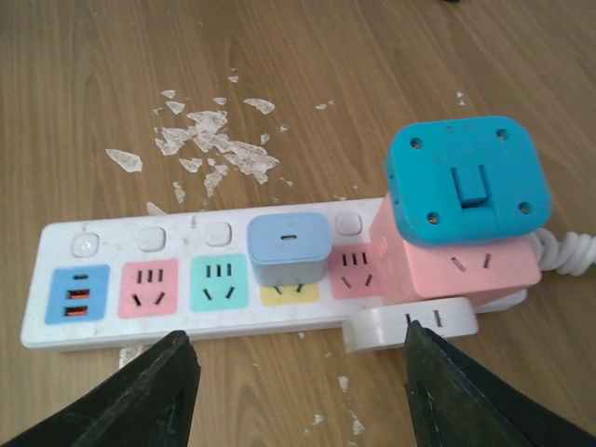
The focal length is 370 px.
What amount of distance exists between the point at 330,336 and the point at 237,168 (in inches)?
5.72

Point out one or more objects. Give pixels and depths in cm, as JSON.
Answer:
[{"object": "light-blue charger", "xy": [287, 247], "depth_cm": 18.4}, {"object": "socket", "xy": [233, 321], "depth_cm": 21.0}, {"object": "blue cube", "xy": [466, 182], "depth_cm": 15.9}, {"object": "pink block", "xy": [456, 265], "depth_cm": 16.5}]

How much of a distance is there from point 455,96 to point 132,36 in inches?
12.14

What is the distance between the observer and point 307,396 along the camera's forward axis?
0.22m

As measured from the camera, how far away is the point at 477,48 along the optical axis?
13.55 inches

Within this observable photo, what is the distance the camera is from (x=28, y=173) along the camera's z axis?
285 millimetres

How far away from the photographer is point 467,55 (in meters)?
0.34

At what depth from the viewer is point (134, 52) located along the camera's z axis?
34.0 centimetres

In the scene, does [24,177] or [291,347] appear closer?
[291,347]

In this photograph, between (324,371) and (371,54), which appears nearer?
(324,371)

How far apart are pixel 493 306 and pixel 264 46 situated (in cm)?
29.4

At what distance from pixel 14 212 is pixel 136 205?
9.1 cm

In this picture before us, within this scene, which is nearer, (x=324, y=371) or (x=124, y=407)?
(x=124, y=407)

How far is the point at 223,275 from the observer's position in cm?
22.1

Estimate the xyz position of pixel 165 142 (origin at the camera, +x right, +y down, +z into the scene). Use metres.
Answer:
(-0.110, -0.067, 0.297)

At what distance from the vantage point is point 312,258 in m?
0.18

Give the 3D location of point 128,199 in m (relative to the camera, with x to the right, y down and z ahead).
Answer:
(-0.130, -0.019, 0.276)

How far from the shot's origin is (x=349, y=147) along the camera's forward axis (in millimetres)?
297
